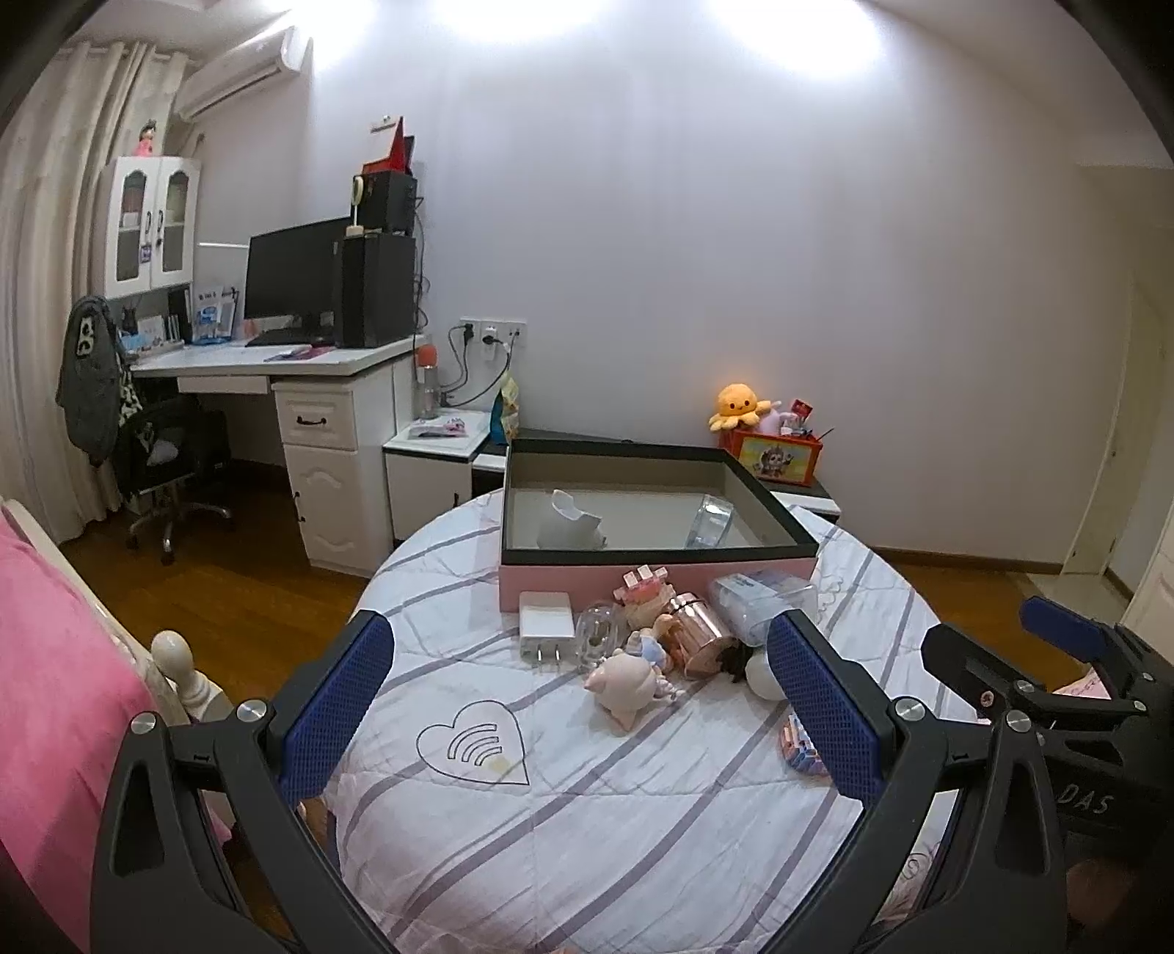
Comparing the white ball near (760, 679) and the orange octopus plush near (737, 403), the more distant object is the orange octopus plush.
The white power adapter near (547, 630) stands 19 mm high.
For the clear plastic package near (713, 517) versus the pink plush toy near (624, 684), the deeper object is the clear plastic package.
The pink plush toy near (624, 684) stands 33 mm high.
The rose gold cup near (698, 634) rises 37 mm from the table.
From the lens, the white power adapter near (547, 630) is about 308 mm away.
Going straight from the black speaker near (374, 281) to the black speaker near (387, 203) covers 261 mm.
